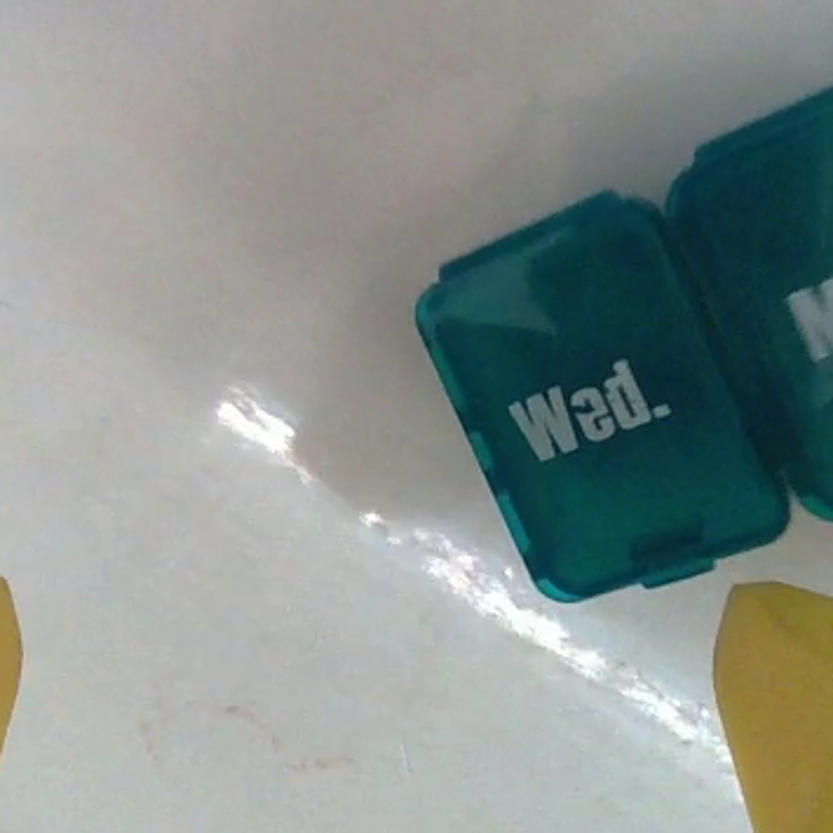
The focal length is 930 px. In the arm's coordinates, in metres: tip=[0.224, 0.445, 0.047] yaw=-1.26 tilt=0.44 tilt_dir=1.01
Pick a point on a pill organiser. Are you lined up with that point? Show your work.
Pill organiser: pixel (761, 376)
Spot straight below the gripper: (439, 504)
Error right in the picture ≈ 0.037 m
Error up in the picture ≈ 0.026 m
Picture right, in the arm's axes = (cos(yaw), sin(yaw)) = (cos(-1.26), sin(-1.26)) = (0.306, -0.952)
Picture up, in the arm's axes = (-sin(yaw), cos(yaw)) = (0.952, 0.306)
Move = error right · picture right + error up · picture up = 0.037 · (0.306, -0.952) + 0.026 · (0.952, 0.306) = (0.036, -0.027) m
Target = tip + move = (0.224, 0.445) + (0.036, -0.027) = (0.260, 0.418) m
Distance to move = √(0.036² + (-0.027)²) = 0.045 m
Lined up (within 0.02 m)? 0.045 ≥ 0.02, so no
